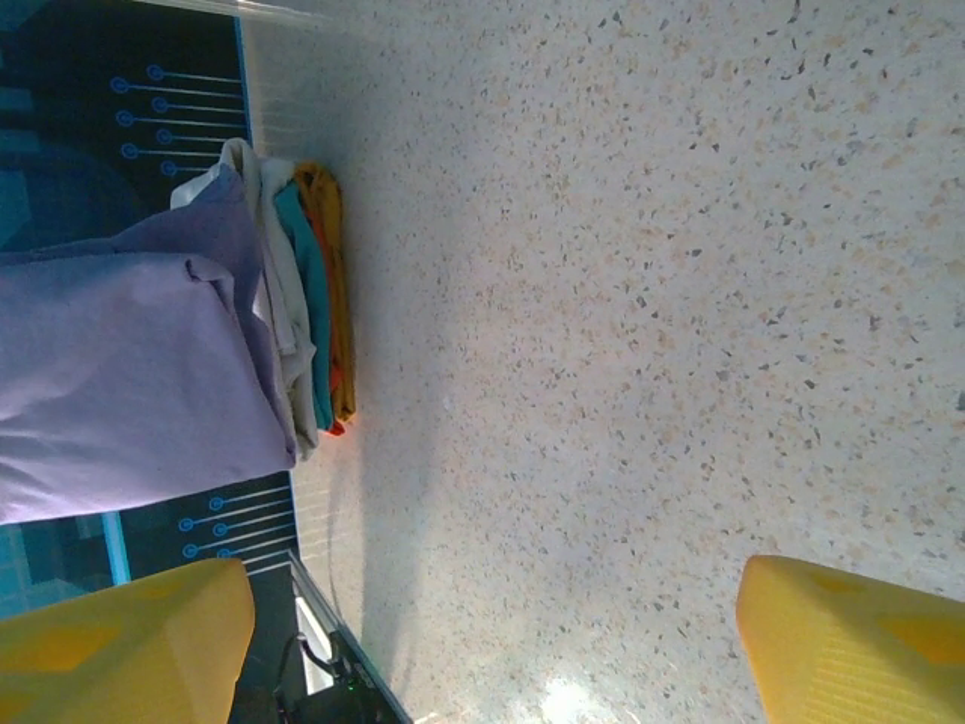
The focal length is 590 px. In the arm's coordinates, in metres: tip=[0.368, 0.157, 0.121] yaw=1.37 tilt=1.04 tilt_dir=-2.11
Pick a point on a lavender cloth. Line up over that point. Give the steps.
Lavender cloth: at (139, 400)
Spot straight below the gripper: (857, 459)
Error right in the picture ≈ -0.330 m
Error up in the picture ≈ -0.026 m (measured parallel to the ground, though from here the point appears above the landing spot)
Picture right, in the arm's axes = (cos(yaw), sin(yaw)) = (cos(1.37), sin(1.37)) = (0.199, 0.980)
Picture up, in the arm's axes = (-sin(yaw), cos(yaw)) = (-0.980, 0.199)
Move = error right × picture right + error up × picture up = -0.330 × (0.199, 0.980) + (-0.026) × (-0.980, 0.199) = (-0.040, -0.329) m
New position = tip + move = (0.368, 0.157) + (-0.040, -0.329) = (0.328, -0.172) m
Length of the move = √((-0.040)² + (-0.329)²) = 0.331 m
Already lined up (within 0.02 m)? 0.331 ≥ 0.02, so no
